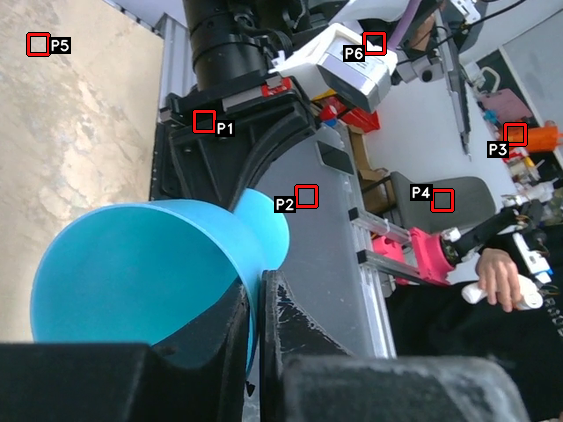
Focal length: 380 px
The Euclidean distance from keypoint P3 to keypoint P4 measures 2.2 feet.
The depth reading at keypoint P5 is 1.7 feet.
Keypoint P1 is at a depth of 0.9 feet.
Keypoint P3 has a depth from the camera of 8.1 feet.
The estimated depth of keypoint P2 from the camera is 2.7 feet.
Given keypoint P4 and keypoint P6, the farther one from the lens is keypoint P4.
